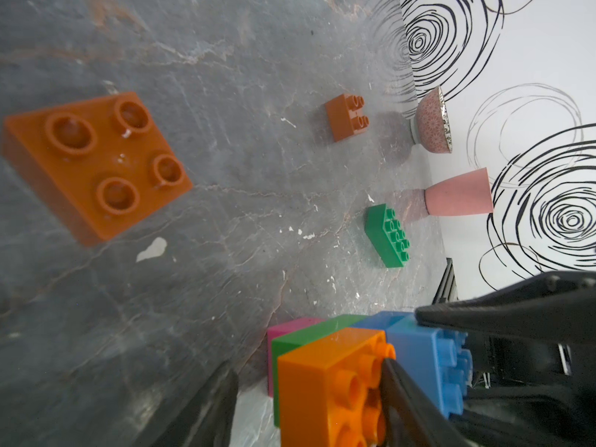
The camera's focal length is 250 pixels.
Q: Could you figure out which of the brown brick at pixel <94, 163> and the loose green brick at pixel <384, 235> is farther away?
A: loose green brick
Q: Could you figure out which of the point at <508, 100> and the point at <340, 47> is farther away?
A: point at <508, 100>
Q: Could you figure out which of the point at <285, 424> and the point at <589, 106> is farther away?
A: point at <589, 106>
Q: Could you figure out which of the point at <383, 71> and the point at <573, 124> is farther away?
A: point at <573, 124>
